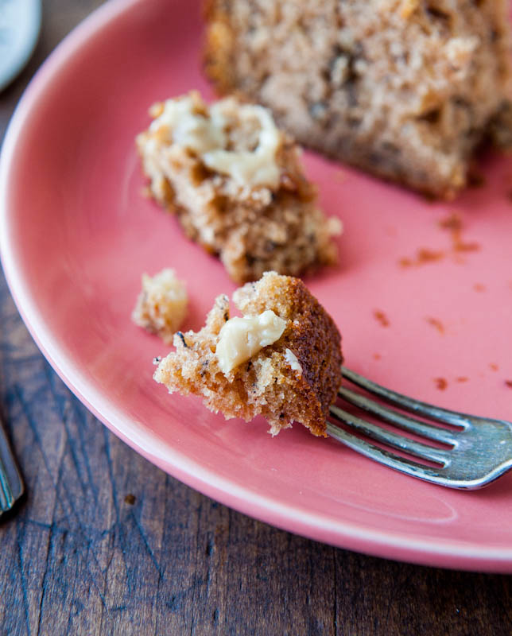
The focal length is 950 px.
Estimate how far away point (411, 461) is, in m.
0.184
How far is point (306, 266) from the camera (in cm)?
22.7
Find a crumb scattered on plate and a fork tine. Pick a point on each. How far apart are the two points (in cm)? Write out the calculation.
Crumb scattered on plate: pixel (161, 304), depth ≈ 20.5 cm
Fork tine: pixel (407, 401), depth ≈ 19.6 cm
Difference across the image ≈ 5.5 cm
Depth difference = 20.5 − 19.6 = 0.9 cm
Total distance = √(difference across the image² + depth difference²) = √(5.5² + 0.9²) = 5.6 cm
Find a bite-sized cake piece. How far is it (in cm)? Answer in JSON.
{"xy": [237, 187], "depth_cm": 21.7}
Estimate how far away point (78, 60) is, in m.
0.242
